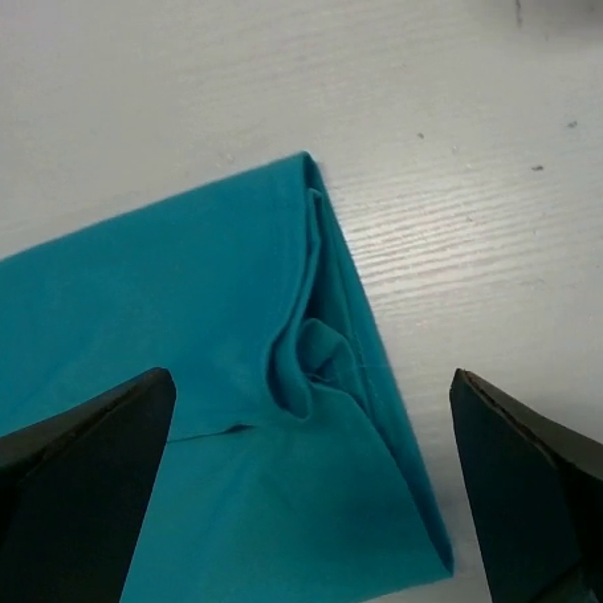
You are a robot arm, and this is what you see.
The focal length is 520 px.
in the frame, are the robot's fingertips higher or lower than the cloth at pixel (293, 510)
higher
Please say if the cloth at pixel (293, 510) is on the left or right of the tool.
left
